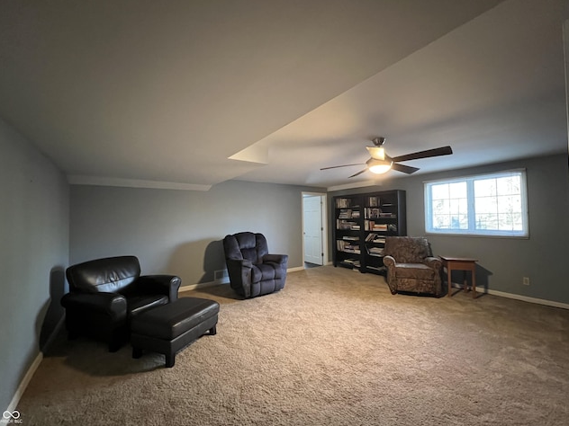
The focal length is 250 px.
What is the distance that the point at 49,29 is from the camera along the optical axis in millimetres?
838

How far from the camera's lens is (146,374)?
208 cm

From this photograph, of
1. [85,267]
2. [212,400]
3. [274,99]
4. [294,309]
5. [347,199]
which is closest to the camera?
[274,99]

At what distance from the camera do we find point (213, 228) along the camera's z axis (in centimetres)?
496

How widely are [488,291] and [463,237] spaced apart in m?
0.95

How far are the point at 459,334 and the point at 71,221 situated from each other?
17.4ft

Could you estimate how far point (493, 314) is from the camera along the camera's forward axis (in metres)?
3.30

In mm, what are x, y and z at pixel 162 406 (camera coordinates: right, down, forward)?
(-855, 1357, 1730)

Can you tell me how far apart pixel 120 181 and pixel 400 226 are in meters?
5.31

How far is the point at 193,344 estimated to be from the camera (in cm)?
258

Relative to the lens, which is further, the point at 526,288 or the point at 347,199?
the point at 347,199

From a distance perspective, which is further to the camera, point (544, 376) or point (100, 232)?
point (100, 232)

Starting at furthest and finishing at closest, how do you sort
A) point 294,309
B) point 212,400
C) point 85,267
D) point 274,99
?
point 294,309 > point 85,267 > point 212,400 > point 274,99

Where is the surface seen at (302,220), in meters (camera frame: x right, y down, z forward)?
(0.47, 0.19, 6.33)

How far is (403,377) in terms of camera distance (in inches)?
80.3

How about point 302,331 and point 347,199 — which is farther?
point 347,199

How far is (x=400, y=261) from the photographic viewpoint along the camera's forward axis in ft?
15.3

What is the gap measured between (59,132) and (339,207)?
565 cm

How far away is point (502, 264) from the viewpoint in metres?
4.04

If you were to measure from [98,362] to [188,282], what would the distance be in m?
2.37

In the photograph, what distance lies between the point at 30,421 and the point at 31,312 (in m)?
0.88

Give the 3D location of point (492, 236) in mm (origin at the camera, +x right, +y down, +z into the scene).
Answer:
(3457, 393, 4130)

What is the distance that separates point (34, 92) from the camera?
127cm
